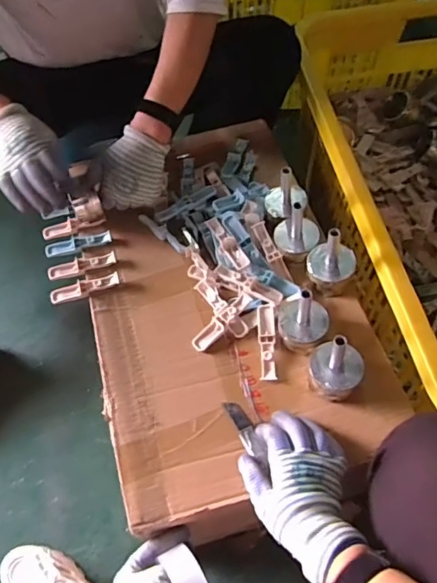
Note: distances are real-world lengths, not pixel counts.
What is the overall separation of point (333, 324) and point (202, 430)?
0.726 ft

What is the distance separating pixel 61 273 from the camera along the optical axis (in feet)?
2.330

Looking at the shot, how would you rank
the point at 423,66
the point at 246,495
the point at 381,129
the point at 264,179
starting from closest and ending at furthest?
1. the point at 246,495
2. the point at 264,179
3. the point at 381,129
4. the point at 423,66

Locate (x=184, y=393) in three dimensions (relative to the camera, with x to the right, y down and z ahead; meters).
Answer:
(-0.045, 0.128, 0.633)

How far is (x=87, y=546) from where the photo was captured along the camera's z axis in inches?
32.81

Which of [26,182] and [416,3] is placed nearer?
[26,182]

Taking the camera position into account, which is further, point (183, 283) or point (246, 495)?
point (183, 283)

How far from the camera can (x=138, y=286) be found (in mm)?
705

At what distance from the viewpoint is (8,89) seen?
987 mm

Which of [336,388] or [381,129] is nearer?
[336,388]

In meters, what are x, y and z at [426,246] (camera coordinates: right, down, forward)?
(0.365, -0.079, 0.927)

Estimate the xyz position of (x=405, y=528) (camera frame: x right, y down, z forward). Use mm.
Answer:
(174, 223, 495)

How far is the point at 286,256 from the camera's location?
27.56 inches

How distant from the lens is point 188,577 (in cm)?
50.9

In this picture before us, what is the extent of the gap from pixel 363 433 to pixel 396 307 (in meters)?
0.157

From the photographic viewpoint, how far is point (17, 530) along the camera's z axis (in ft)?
2.725

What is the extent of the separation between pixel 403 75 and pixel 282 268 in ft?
2.211

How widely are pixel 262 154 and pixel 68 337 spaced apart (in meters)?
0.525

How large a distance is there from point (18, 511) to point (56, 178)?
0.574 metres

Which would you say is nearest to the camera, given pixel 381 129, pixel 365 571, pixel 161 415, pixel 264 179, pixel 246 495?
pixel 365 571

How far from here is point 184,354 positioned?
659mm

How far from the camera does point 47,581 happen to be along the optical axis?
73.6 centimetres

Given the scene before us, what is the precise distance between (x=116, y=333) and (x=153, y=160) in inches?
10.35
